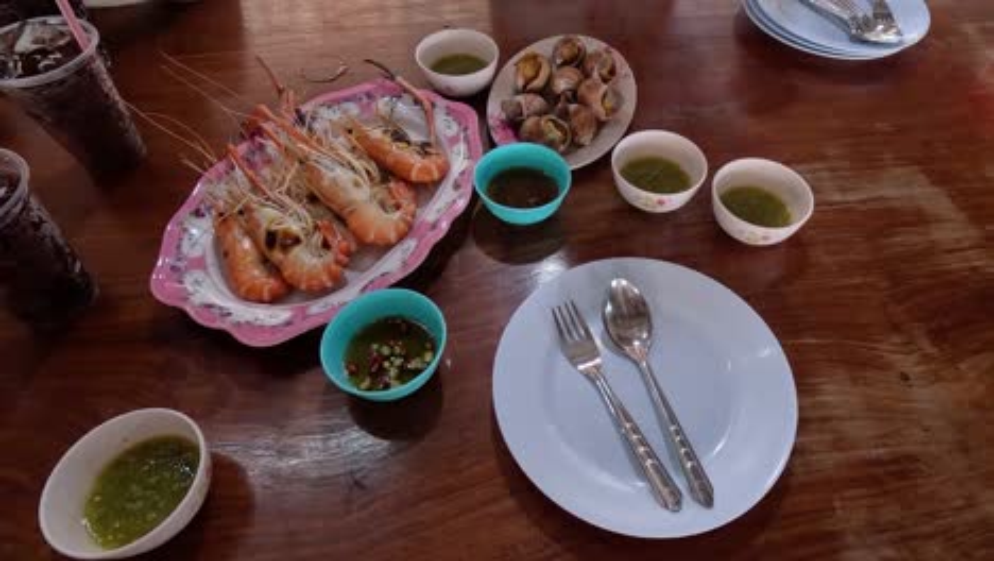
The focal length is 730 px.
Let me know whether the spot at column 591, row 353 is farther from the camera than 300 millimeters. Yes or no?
Yes
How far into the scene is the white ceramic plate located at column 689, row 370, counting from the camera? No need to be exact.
Approximately 567 millimeters
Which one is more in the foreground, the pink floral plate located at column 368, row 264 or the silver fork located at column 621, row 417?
The silver fork
